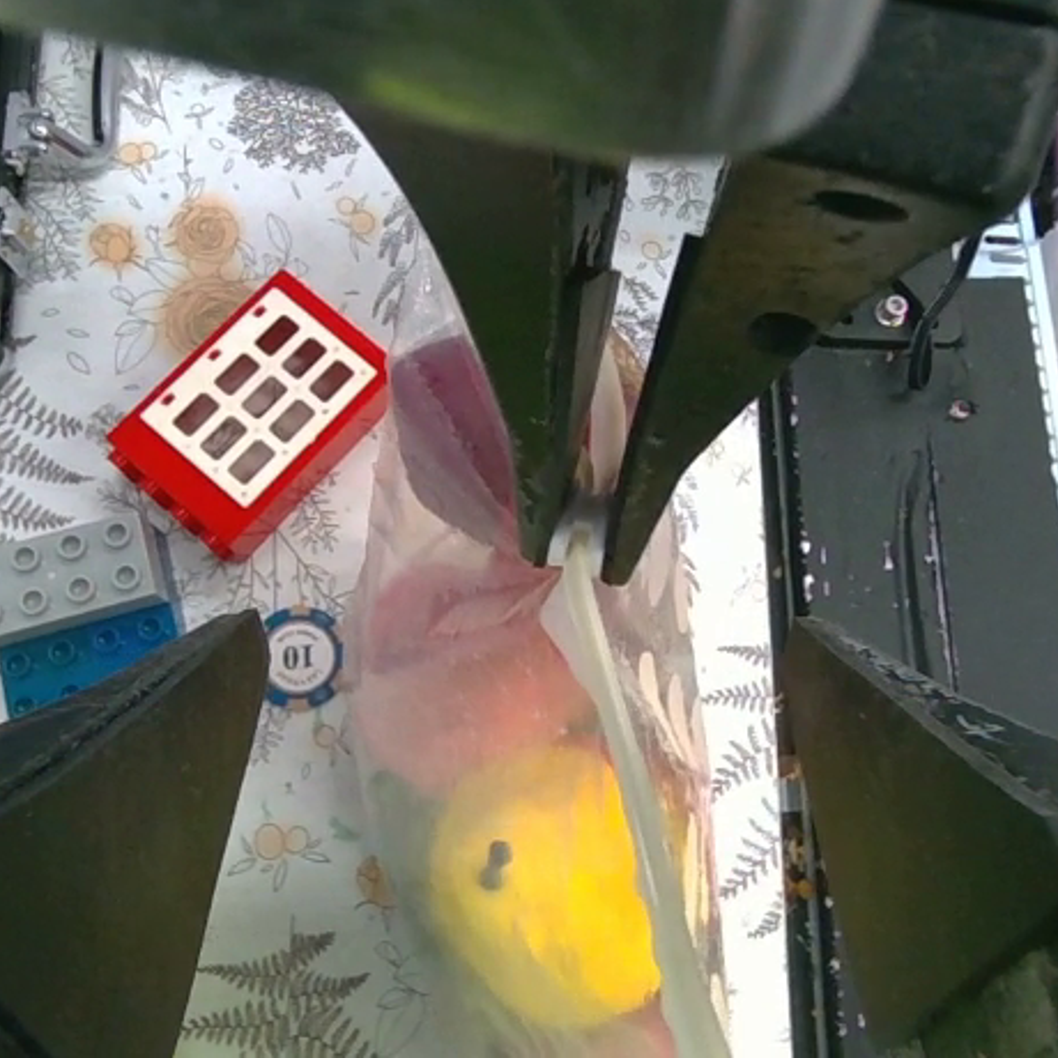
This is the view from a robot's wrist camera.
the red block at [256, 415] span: 3.9 inches
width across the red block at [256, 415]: 2.6 inches
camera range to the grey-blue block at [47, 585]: 13.6 inches
